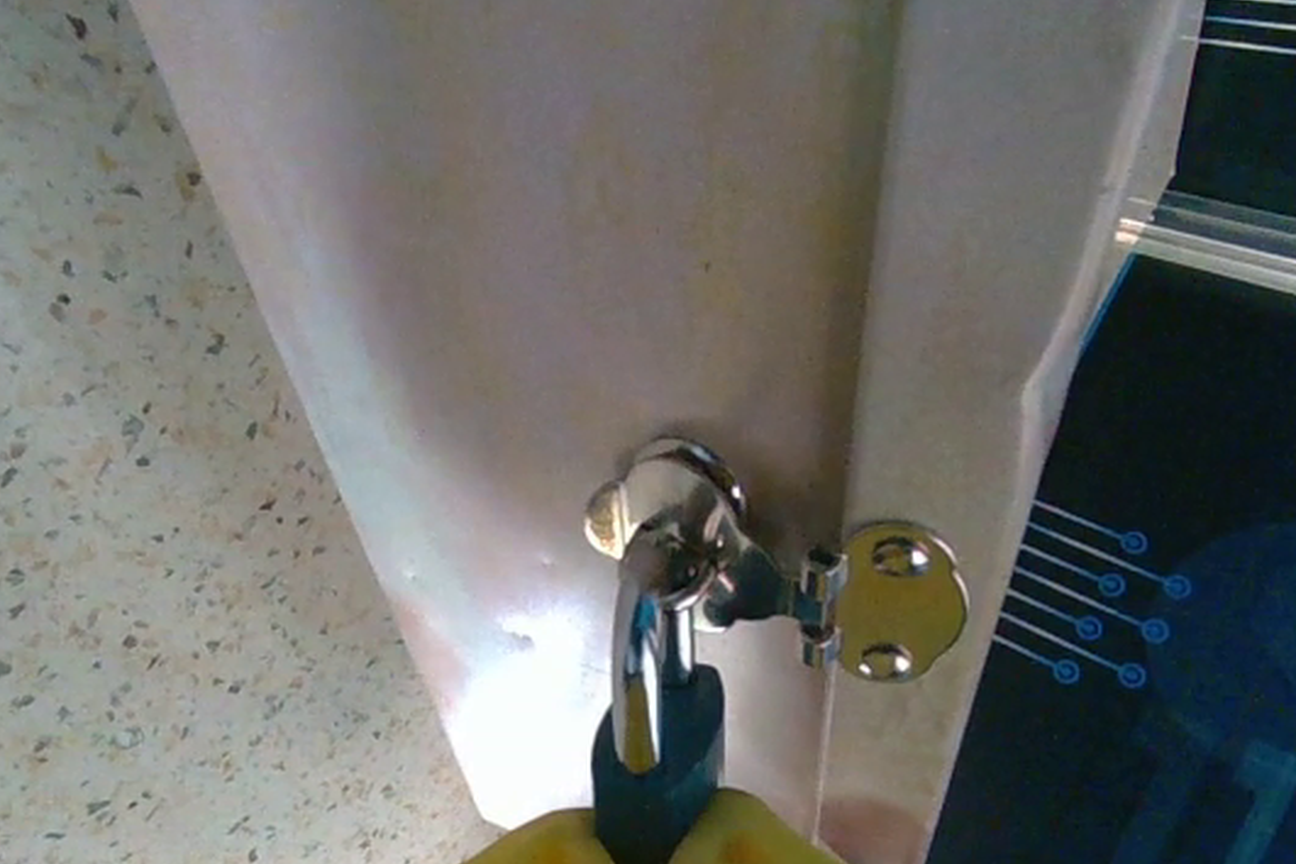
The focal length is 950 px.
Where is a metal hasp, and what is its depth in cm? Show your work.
Pixel: (877, 608)
Endpoints: (593, 498), (959, 633)
Apparent size = √((959 - 593)² + (633 - 498)²) = 390 px
True size ≈ 3.8 cm
Distance = focal length · true size / apparent size = 950 · 3.8 / 390 = 9.3 cm
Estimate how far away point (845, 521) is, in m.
0.084
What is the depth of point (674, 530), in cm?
8.8
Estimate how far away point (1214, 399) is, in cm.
71.9
